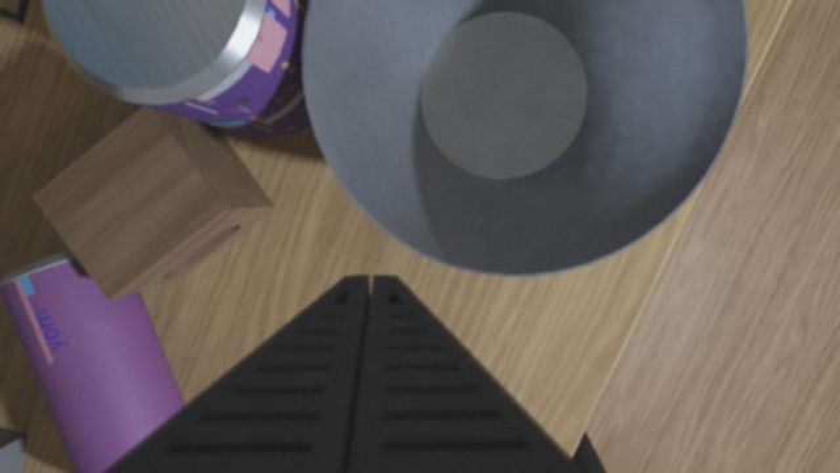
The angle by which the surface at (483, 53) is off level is 0 deg.
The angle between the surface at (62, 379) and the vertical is 90 deg.
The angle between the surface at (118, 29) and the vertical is 90 deg.
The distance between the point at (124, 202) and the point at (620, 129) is 0.213 m.
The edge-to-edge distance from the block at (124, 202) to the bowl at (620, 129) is 0.054 m.
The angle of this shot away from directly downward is 6 deg.
